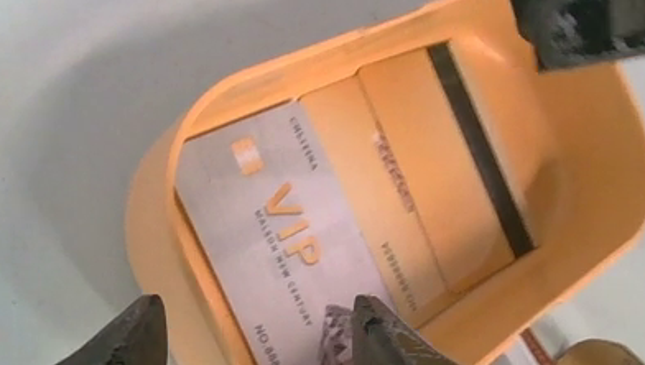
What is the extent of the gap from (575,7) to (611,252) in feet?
0.46

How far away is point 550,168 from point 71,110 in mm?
188

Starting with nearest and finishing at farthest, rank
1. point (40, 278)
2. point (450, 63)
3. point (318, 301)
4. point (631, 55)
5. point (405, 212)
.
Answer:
point (631, 55) < point (40, 278) < point (318, 301) < point (405, 212) < point (450, 63)

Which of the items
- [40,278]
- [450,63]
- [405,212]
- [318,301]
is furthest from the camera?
[450,63]

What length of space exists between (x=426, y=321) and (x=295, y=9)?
117mm

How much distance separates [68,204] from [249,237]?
0.173 ft

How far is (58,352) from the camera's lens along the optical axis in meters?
0.18

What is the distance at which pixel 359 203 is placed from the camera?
236mm

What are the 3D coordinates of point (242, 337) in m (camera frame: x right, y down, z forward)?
(-0.024, 0.045, 0.202)

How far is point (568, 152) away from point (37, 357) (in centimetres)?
21.4

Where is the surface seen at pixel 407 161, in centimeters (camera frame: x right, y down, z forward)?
(2.9, -0.7, 25.3)

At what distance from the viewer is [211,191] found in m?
0.21

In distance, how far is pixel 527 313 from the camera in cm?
22.3

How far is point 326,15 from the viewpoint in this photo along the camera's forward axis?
0.845 ft

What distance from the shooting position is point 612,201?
0.27m

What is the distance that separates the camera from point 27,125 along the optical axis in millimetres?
189

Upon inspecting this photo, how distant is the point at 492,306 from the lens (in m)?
0.23

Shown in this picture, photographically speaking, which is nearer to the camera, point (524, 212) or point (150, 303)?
point (150, 303)

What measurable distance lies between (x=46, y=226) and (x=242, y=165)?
6.0cm

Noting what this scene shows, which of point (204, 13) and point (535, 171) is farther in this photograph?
point (535, 171)

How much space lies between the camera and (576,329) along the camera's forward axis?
0.29 m

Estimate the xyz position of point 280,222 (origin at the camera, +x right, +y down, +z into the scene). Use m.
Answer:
(-0.013, 0.013, 0.217)

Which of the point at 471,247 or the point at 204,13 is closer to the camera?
the point at 204,13
